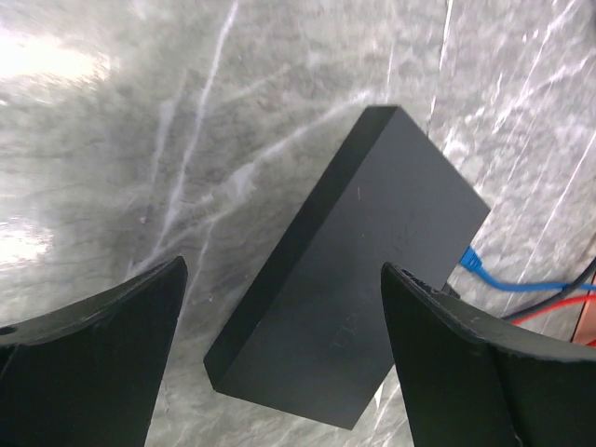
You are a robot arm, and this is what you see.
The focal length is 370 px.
### What's the spatial distance between pixel (116, 195) and pixel (207, 331)? Give it in mm. Tell me briefly.
The distance is about 81 mm.

### How far off is pixel (289, 277) from pixel (19, 116)? Give it in mm. Tell me briefly.
122 mm

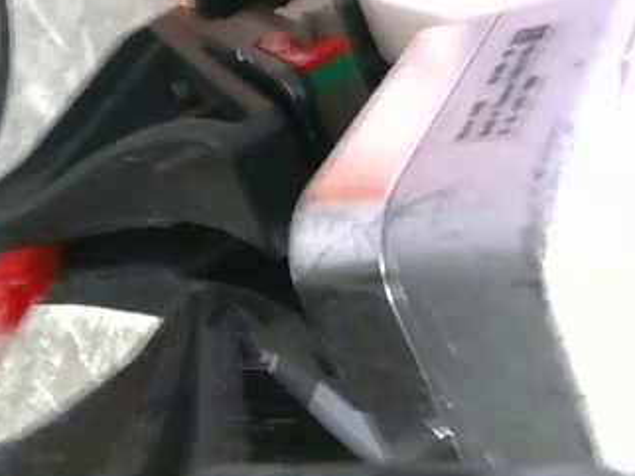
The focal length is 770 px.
### What's the spatial distance between pixel (184, 34) and pixel (559, 14)? Give it in mm. Tell me briefly.
The distance is about 91 mm.

### How far off is pixel (202, 330) from pixel (8, 271)? Give it in mm. Tell me briefly.
64 mm

